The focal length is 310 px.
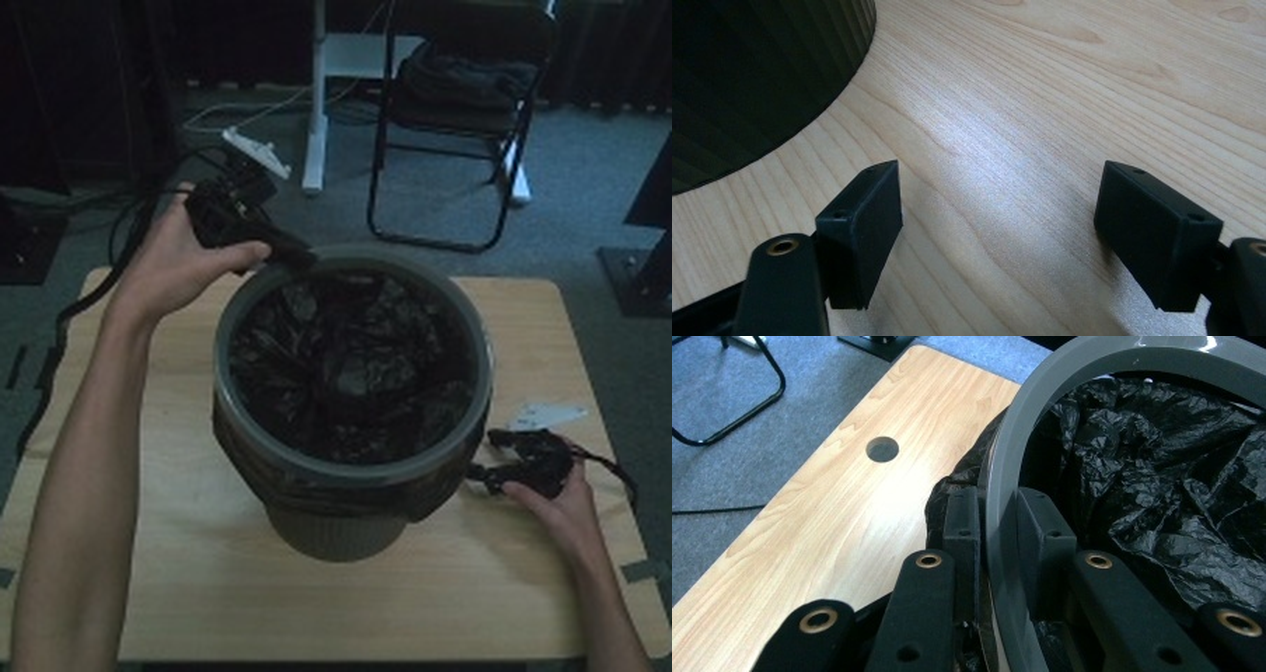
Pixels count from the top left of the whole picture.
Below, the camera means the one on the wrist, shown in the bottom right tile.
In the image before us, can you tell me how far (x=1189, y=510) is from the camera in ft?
0.553

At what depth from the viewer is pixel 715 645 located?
0.336 m

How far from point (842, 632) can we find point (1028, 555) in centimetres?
5.1

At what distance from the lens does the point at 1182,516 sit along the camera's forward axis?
0.164 metres

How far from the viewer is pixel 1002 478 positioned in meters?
0.103

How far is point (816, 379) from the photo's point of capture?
132.6 cm

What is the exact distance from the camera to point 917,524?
42.6 cm

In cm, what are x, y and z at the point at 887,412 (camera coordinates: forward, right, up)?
(51.0, -13.5, 15.5)

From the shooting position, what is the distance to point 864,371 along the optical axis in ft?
4.509

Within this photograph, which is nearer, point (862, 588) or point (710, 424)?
point (862, 588)

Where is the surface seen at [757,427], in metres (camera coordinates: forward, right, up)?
(1.184, -0.827, 0.302)

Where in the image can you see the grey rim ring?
[1121,357]

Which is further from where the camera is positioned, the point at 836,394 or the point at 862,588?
the point at 836,394

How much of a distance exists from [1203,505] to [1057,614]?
142 millimetres

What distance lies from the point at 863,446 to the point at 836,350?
1219 millimetres

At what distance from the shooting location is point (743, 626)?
13.68 inches

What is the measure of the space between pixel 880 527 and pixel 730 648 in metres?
0.210

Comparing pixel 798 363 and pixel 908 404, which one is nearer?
pixel 908 404
